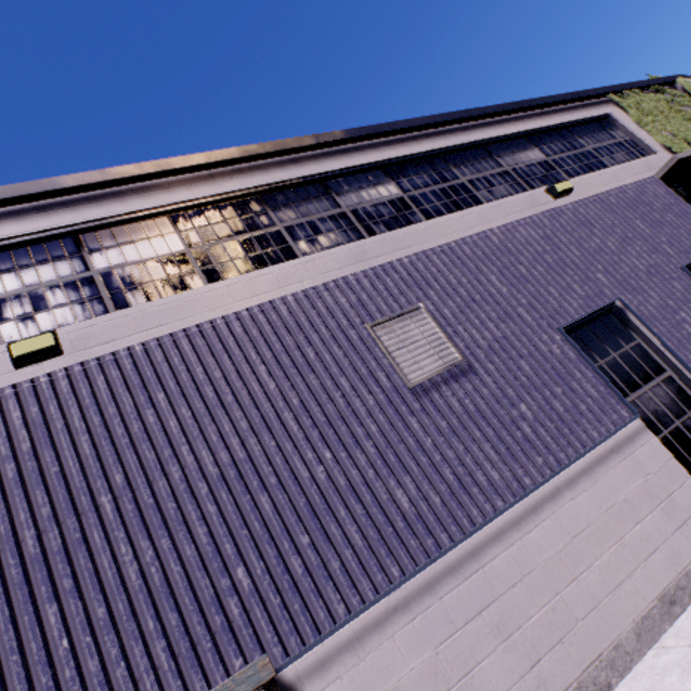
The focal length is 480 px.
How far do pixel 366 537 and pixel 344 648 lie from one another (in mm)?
981

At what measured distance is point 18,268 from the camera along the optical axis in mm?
5346

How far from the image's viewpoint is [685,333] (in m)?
8.09

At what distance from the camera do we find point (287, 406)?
5.31 metres

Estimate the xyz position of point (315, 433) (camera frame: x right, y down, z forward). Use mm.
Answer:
(-352, 963, 5244)

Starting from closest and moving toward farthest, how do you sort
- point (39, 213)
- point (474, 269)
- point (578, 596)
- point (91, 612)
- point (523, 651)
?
point (91, 612)
point (523, 651)
point (578, 596)
point (39, 213)
point (474, 269)

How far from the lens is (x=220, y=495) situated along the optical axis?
4.58 m

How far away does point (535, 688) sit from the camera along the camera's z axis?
458 cm

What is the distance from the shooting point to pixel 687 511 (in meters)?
6.20

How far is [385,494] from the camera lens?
513cm

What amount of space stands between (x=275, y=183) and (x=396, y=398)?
3.89 m

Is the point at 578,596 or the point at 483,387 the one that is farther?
the point at 483,387

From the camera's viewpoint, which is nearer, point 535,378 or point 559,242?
point 535,378

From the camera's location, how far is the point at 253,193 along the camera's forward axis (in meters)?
7.14

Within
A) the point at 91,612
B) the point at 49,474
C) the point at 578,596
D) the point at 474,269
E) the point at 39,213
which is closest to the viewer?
the point at 91,612

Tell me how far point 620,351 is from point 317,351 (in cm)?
481

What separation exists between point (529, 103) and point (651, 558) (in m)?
9.12

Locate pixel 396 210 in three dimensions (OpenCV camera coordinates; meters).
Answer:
(0.79, -2.23, 7.95)

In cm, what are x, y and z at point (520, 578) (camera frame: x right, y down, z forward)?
(176, 238, 509)

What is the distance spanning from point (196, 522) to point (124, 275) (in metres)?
3.21

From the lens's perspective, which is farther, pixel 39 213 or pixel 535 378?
pixel 535 378

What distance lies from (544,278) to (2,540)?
7754 mm

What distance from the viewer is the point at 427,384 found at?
606 cm
